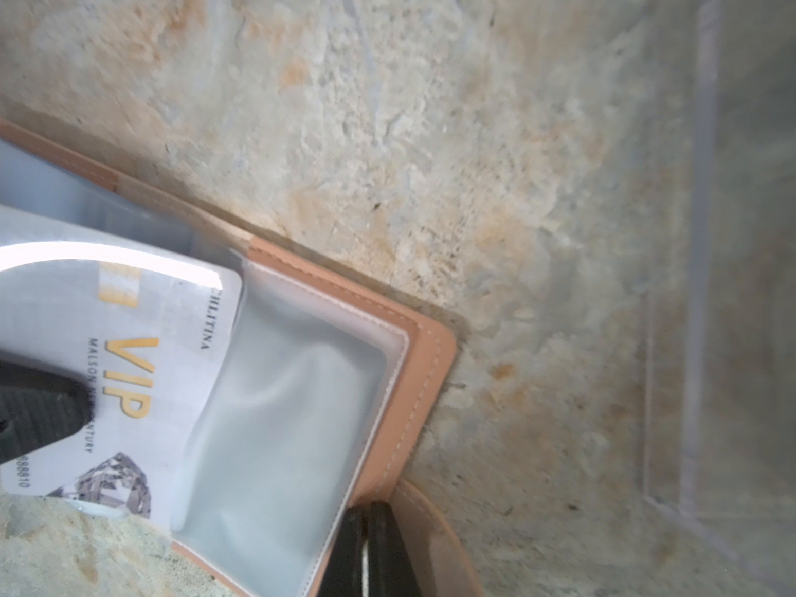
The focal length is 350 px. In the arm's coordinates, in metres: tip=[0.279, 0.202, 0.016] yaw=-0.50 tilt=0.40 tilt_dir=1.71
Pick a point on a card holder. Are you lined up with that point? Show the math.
Card holder: at (337, 364)
Where the gripper would land: (376, 504)
Error right in the image ≈ -0.008 m
Error up in the image ≈ 0.040 m
Image right, in the arm's axes = (cos(yaw), sin(yaw)) = (cos(-0.50), sin(-0.50)) = (0.878, -0.479)
Image up, in the arm's axes = (-sin(yaw), cos(yaw)) = (0.479, 0.878)
Move = error right × image right + error up × image up = -0.008 × (0.878, -0.479) + 0.040 × (0.479, 0.878) = (0.012, 0.039) m
New position = tip + move = (0.279, 0.202) + (0.012, 0.039) = (0.291, 0.241) m
Distance to move = √(0.012² + 0.039²) = 0.041 m
Lined up (within 0.02 m)? 0.041 ≥ 0.02, so no
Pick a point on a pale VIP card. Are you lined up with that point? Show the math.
Pale VIP card: at (100, 309)
Where the gripper would land: (376, 504)
Error right in the image ≈ -0.068 m
Error up in the image ≈ 0.054 m
Image right, in the arm's axes = (cos(yaw), sin(yaw)) = (cos(-0.50), sin(-0.50)) = (0.878, -0.479)
Image up, in the arm's axes = (-sin(yaw), cos(yaw)) = (0.479, 0.878)
Move = error right × image right + error up × image up = -0.068 × (0.878, -0.479) + 0.054 × (0.479, 0.878) = (-0.034, 0.080) m
New position = tip + move = (0.279, 0.202) + (-0.034, 0.080) = (0.245, 0.282) m
Distance to move = √((-0.034)² + 0.080²) = 0.087 m
Lined up (within 0.02 m)? 0.087 ≥ 0.02, so no
